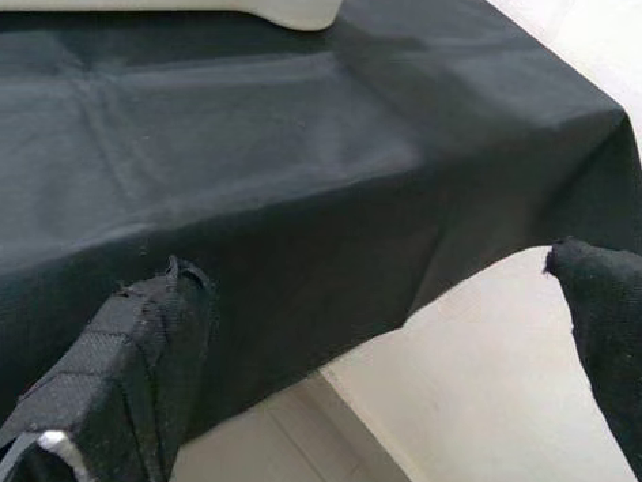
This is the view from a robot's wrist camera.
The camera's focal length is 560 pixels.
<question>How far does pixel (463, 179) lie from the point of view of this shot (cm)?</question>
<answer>29.6 cm</answer>
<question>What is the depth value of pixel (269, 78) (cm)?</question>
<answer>26.9 cm</answer>
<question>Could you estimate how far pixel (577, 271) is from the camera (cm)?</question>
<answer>9.5 cm</answer>
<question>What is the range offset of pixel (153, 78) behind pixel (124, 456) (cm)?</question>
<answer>16.1 cm</answer>
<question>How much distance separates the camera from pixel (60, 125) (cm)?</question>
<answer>19.7 cm</answer>
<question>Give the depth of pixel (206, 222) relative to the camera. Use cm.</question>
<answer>19.3 cm</answer>
